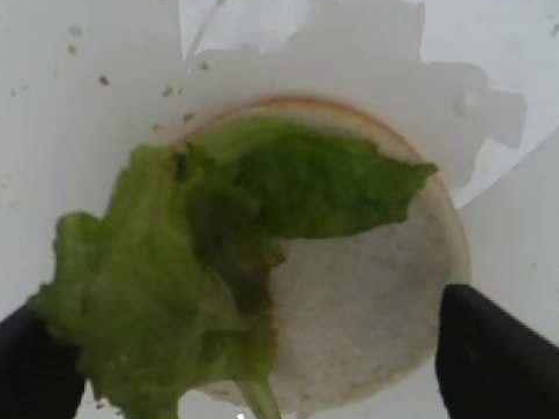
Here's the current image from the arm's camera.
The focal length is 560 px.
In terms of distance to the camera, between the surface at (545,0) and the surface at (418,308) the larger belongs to the surface at (418,308).
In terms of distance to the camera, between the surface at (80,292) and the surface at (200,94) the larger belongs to the surface at (200,94).
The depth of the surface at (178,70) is 14.3 cm.
